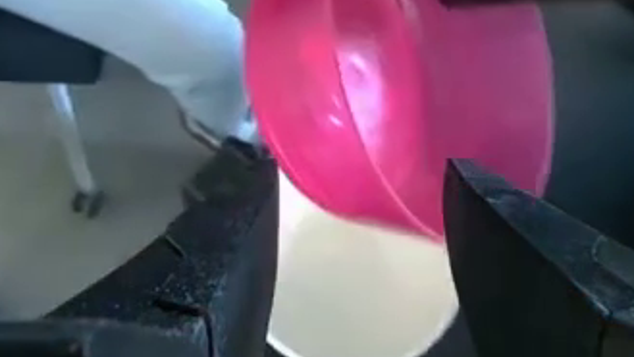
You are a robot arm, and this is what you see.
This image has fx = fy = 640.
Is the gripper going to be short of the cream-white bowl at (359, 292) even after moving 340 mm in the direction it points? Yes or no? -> no
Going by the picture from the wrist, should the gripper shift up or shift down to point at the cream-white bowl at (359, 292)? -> down
